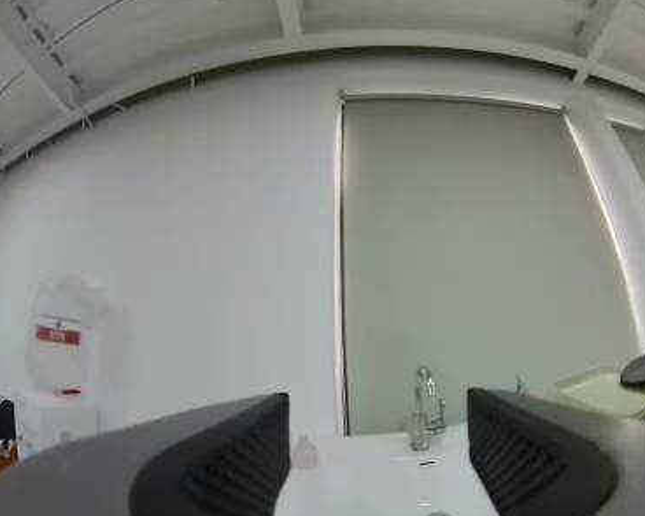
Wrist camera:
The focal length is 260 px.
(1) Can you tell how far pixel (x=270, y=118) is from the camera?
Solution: Roughly 129.8 cm
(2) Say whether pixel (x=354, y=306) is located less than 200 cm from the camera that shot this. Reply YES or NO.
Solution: YES
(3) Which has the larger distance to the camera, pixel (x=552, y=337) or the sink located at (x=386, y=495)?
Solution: Pixel (x=552, y=337)
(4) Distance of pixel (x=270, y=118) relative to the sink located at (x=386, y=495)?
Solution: Roughly 156.7 cm
